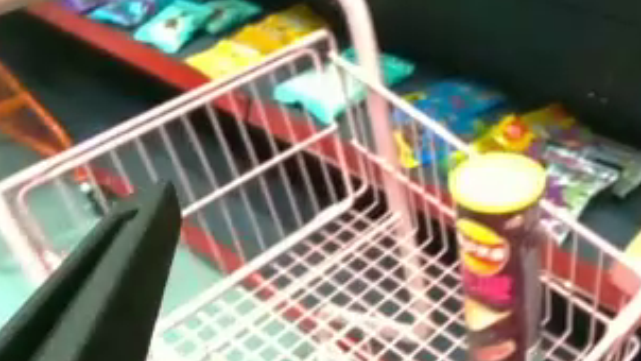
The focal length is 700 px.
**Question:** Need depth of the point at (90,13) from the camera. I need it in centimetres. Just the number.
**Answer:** 137.7

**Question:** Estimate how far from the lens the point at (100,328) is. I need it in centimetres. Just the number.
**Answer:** 9.4

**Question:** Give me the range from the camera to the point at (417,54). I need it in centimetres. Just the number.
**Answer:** 120.3

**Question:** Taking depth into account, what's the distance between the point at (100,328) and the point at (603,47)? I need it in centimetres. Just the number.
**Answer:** 99.3

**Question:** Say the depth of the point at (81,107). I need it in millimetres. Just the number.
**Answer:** 1810

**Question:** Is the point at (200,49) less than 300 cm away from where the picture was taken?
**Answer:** yes

